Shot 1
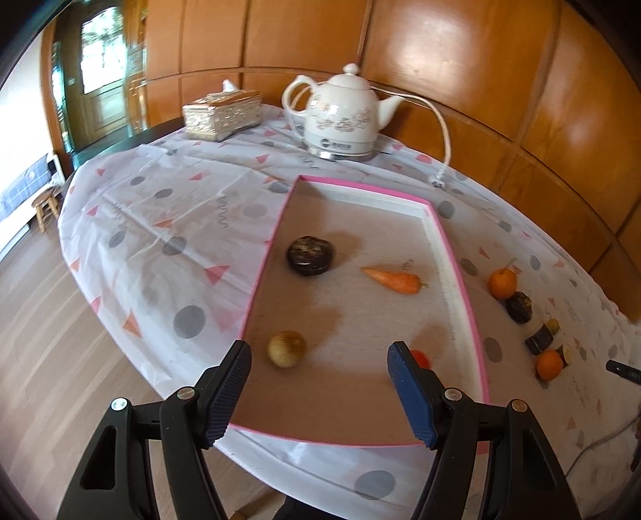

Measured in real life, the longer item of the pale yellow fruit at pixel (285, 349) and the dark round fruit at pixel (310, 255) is the dark round fruit.
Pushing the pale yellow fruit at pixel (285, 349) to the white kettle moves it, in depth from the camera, farther
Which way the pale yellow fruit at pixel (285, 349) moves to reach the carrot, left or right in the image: right.
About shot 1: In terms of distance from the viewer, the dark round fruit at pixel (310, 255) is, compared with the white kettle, closer.
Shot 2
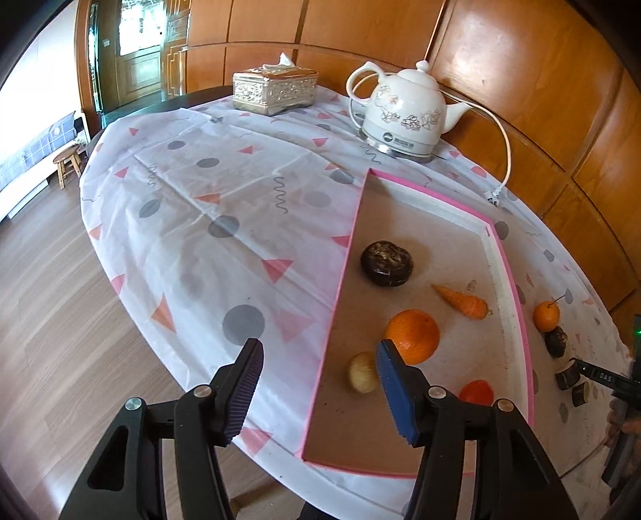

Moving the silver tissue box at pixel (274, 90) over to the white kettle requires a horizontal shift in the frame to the right.
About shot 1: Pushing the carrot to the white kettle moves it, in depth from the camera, farther
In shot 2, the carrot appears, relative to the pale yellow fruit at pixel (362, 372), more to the right.
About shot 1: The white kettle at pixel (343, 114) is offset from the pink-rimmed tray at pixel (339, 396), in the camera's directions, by 1.2 inches to the right, 14.8 inches up and 7.8 inches forward.
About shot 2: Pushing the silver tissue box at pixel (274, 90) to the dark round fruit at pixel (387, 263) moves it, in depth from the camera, closer
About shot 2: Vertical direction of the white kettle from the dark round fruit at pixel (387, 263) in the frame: up
